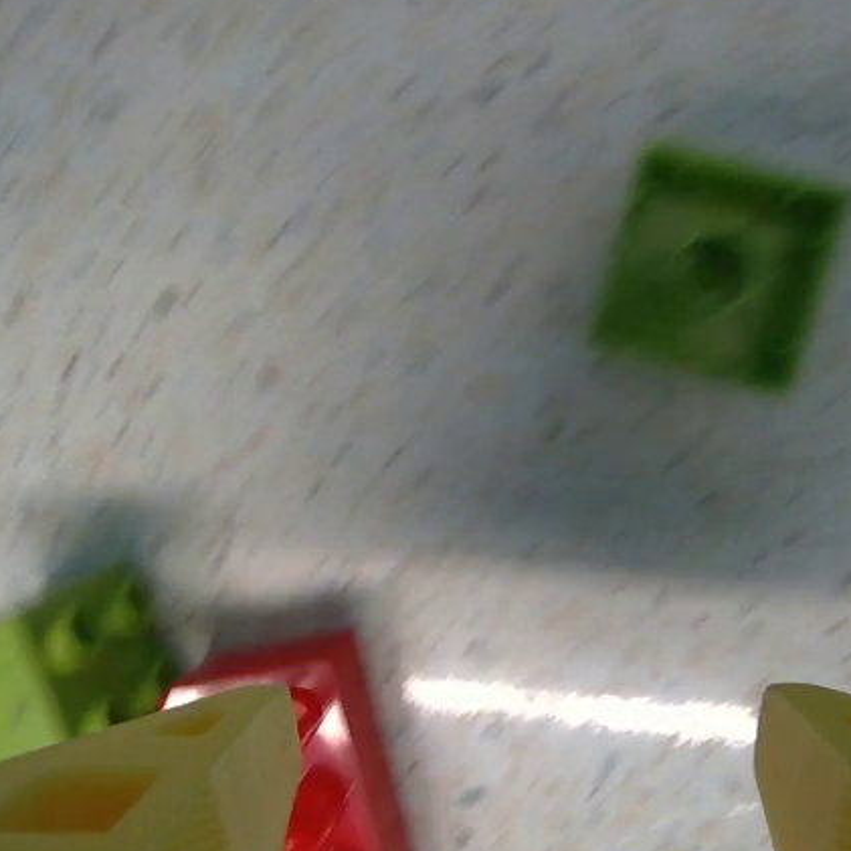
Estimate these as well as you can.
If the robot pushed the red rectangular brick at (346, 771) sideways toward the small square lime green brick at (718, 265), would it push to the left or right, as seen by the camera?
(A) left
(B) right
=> (B) right
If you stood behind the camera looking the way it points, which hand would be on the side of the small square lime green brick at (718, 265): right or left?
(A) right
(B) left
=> (A) right
